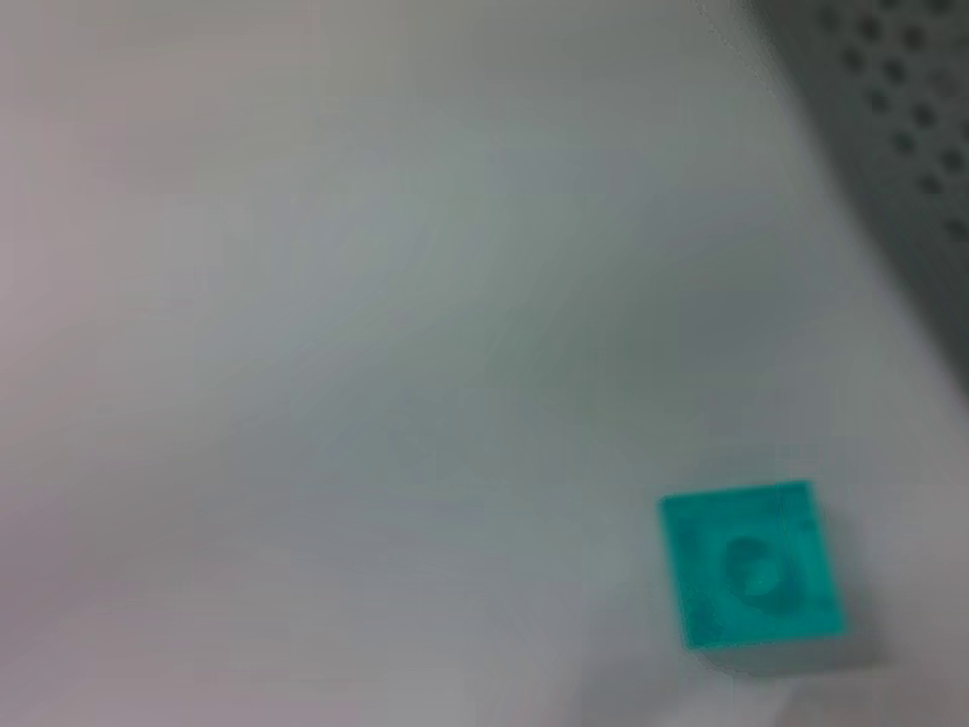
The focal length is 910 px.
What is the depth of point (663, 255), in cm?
22.6
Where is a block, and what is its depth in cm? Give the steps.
Location: (745, 549)
Endpoints: (736, 490), (767, 643)
Apparent size = √((767 − 736)² + (643 − 490)²) = 156 px
Actual size ≈ 3.3 cm
Depth = focal length × actual size ÷ apparent size = 910 × 3.3 ÷ 156 = 19.2 cm
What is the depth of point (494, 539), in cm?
21.0
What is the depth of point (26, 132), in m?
0.24
